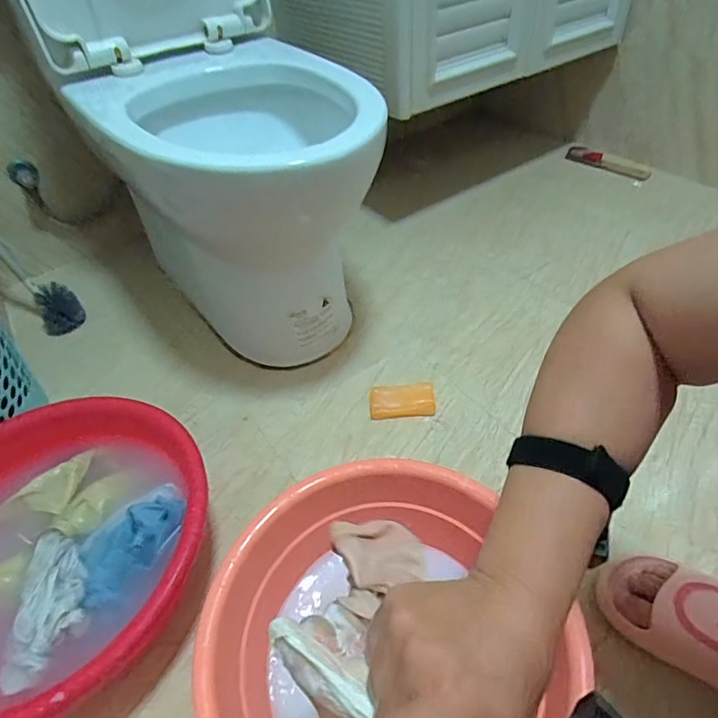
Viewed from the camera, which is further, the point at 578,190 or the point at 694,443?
the point at 578,190

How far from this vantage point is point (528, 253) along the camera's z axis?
3.332ft

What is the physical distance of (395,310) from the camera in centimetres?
91.6

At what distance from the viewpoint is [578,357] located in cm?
32.2

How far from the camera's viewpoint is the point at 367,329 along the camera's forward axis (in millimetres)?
887

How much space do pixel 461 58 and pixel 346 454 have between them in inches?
28.45

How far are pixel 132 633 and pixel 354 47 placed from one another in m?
1.094

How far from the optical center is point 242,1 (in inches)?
31.32

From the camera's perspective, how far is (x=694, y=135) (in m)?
1.118

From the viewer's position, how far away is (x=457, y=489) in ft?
1.756

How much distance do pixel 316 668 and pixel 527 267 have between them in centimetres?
87.1

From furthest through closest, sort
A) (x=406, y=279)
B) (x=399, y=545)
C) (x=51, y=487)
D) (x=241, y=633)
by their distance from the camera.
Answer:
(x=406, y=279) > (x=51, y=487) > (x=241, y=633) > (x=399, y=545)

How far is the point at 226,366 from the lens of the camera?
843 millimetres

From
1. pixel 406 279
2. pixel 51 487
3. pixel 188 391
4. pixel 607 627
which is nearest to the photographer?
pixel 607 627

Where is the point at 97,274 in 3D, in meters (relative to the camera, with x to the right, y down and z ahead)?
(-0.568, -0.183, 1.050)

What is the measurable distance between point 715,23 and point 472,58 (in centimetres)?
53.9

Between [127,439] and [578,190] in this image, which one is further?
[578,190]

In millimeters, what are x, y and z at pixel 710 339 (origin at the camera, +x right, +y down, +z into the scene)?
(198, -11, 272)

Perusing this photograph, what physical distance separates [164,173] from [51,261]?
624mm

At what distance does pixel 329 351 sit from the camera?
836 millimetres

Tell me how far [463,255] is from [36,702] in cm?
93.6

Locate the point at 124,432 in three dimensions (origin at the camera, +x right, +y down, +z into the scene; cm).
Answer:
(-30.9, 9.7, 63.6)

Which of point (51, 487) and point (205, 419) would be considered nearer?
point (51, 487)
